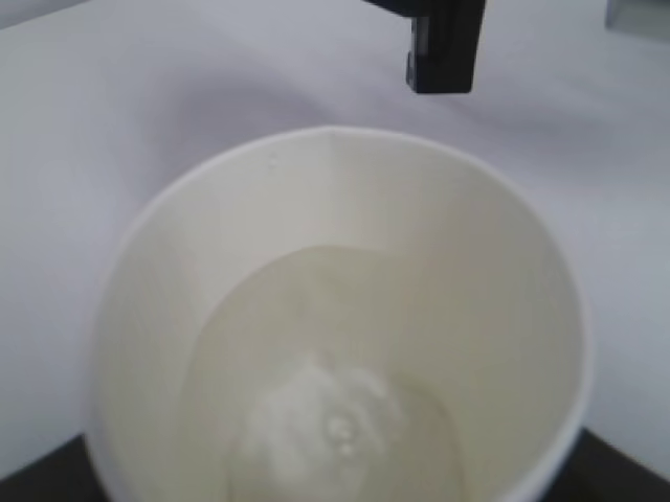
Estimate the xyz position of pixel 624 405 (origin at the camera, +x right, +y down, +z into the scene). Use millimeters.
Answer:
(106, 63, 190)

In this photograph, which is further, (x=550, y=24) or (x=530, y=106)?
(x=550, y=24)

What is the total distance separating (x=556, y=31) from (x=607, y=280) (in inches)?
8.56

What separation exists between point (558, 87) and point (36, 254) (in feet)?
0.998

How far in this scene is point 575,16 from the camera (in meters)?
0.381

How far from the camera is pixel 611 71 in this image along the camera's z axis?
33.5 cm

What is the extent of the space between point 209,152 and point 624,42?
293mm

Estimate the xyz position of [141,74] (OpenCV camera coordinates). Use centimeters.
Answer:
(-12.1, -10.0, 32.6)

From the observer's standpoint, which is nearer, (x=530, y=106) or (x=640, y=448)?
(x=640, y=448)

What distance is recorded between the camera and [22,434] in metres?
0.179

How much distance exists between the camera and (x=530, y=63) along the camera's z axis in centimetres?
34.0

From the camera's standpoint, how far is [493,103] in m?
0.311

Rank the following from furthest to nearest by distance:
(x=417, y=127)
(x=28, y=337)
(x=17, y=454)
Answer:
(x=417, y=127) → (x=28, y=337) → (x=17, y=454)

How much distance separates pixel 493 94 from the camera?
1.039 feet

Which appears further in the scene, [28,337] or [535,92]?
[535,92]

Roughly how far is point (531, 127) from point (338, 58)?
0.131 metres

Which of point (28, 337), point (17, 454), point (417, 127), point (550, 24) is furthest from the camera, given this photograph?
point (550, 24)

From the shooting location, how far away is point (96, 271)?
8.93 inches

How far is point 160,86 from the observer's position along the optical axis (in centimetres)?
31.8

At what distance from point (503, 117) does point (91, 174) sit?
229 mm

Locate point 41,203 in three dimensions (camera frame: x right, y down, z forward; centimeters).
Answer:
(-14.3, -1.5, 25.3)

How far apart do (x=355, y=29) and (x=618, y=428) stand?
291 millimetres

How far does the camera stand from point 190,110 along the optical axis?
0.303 meters
